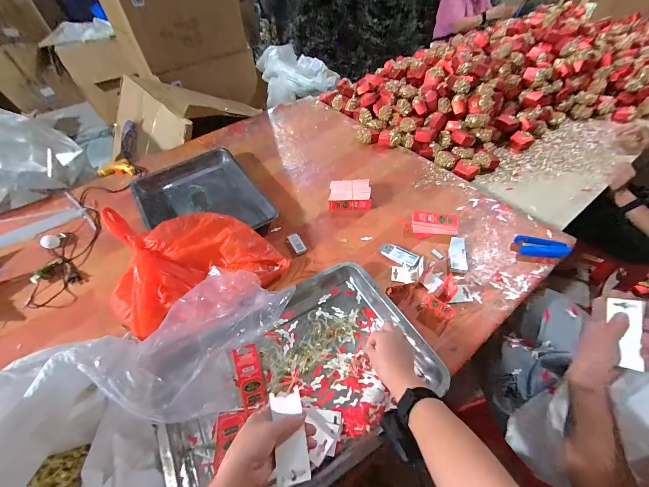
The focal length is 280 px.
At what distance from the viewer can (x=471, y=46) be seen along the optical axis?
1193 millimetres

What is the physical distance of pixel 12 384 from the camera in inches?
17.28

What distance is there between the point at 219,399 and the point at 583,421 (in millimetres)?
653

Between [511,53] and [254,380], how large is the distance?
57.85 inches

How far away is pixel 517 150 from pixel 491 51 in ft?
1.577

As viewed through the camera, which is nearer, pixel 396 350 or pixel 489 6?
pixel 396 350

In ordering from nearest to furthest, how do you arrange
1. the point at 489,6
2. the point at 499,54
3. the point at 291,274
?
1. the point at 291,274
2. the point at 499,54
3. the point at 489,6

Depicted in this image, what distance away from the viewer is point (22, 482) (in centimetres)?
38.9

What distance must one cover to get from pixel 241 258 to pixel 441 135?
2.759ft

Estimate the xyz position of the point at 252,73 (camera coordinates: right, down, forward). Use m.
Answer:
(-0.485, -1.144, 1.912)

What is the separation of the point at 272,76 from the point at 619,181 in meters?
1.816

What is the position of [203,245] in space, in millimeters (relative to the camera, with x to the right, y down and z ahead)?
(-282, 4, 662)

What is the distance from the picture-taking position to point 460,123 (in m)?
1.042

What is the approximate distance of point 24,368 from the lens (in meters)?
0.473

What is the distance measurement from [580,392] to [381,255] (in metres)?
0.464

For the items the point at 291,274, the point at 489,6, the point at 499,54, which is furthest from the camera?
the point at 489,6

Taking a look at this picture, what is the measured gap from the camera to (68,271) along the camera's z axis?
0.764 metres

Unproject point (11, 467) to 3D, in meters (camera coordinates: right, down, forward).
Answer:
(-0.419, 0.300, 0.380)

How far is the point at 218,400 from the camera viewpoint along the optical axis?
1.741 feet

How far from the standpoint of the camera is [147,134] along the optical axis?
1.283 meters

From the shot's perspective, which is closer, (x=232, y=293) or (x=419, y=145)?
(x=232, y=293)

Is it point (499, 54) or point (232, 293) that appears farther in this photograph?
point (499, 54)

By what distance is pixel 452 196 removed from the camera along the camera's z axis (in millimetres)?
878
